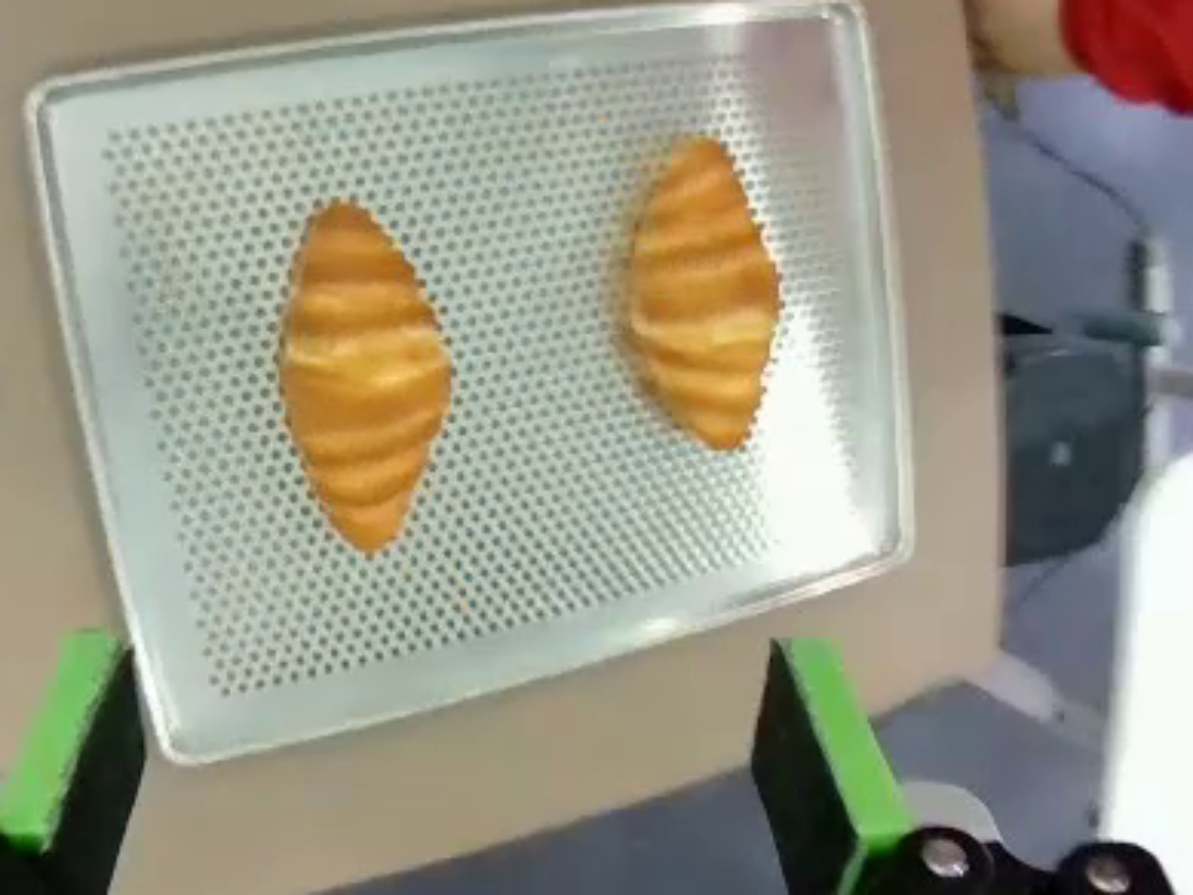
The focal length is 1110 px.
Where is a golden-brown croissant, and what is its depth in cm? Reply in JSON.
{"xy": [366, 366], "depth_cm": 44.2}
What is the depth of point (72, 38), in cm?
43.9
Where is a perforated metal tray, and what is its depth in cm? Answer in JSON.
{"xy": [578, 534], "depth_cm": 52.8}
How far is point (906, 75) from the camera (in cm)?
55.7
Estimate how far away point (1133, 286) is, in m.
1.824
